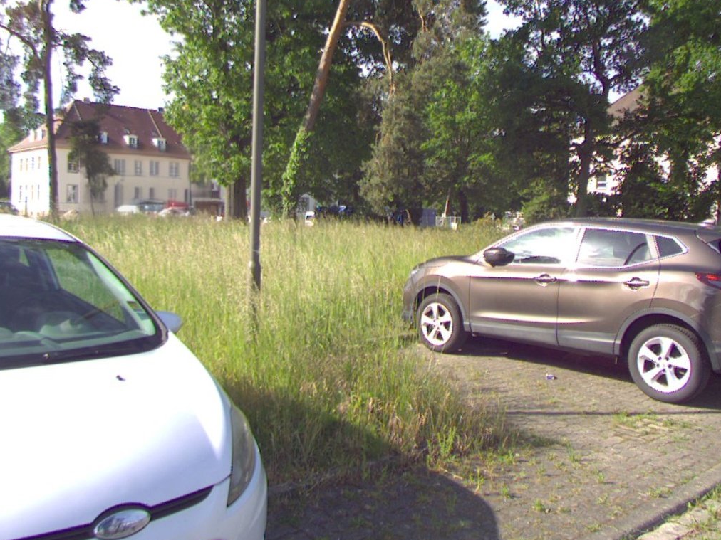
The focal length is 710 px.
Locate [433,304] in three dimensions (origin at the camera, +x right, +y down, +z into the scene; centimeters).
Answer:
(86, 39, 846)

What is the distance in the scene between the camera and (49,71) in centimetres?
4203

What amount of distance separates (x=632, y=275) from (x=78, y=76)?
44657mm

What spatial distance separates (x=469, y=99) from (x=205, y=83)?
29.9 meters

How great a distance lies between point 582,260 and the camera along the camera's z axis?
7.27 metres

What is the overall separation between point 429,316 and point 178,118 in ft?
90.7

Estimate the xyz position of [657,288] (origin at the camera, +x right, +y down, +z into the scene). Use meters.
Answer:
(2.68, 0.16, 6.49)

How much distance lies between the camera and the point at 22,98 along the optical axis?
43993mm

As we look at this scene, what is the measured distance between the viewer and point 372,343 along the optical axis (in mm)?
8364

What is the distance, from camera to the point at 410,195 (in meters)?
59.9

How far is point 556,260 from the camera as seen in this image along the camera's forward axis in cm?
729

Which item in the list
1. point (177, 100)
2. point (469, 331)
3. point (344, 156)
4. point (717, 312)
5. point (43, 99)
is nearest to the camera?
point (717, 312)

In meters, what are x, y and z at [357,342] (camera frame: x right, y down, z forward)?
(-0.04, 0.80, 8.19)

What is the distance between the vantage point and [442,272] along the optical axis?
8400mm

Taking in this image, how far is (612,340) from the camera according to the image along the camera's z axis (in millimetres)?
6832

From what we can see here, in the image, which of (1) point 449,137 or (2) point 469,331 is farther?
(1) point 449,137

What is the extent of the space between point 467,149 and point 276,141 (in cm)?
3405

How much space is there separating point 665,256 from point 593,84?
32992 millimetres

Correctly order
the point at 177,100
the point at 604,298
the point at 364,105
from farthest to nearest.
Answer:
the point at 177,100, the point at 364,105, the point at 604,298

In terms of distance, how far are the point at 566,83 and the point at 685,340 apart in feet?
93.2

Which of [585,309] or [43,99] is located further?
[43,99]

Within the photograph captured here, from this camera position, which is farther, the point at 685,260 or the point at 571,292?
the point at 571,292

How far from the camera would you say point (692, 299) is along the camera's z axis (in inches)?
246
